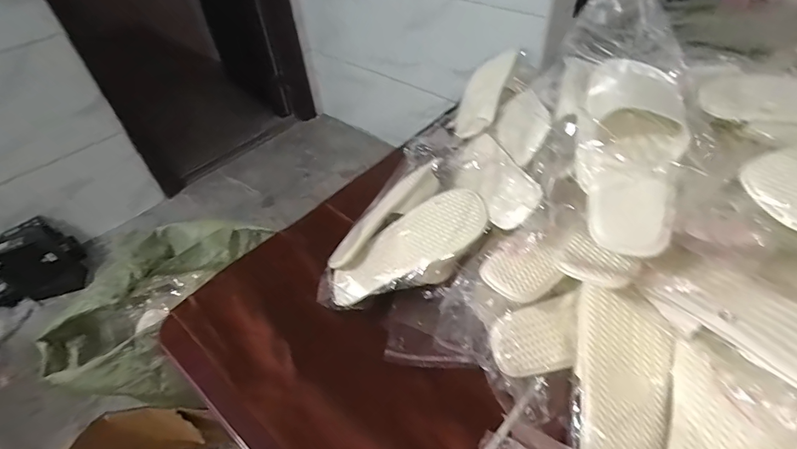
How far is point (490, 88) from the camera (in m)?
0.75
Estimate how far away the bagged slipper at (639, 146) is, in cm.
42.6
